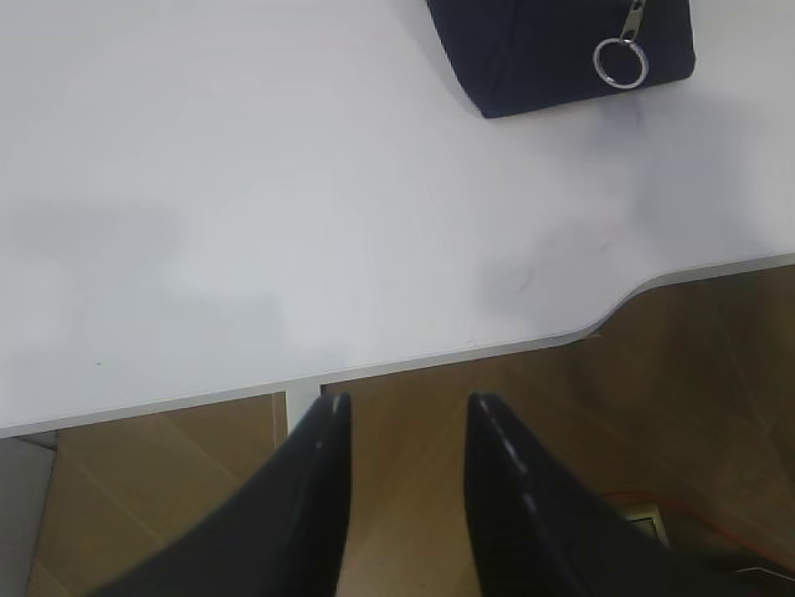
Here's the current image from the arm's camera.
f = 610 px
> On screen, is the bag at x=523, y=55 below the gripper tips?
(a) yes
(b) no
(b) no
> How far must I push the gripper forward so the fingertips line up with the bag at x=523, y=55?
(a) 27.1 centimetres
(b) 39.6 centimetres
(a) 27.1 centimetres
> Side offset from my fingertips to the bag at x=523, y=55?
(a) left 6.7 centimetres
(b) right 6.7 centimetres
(b) right 6.7 centimetres
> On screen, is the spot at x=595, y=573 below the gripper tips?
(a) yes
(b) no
(a) yes
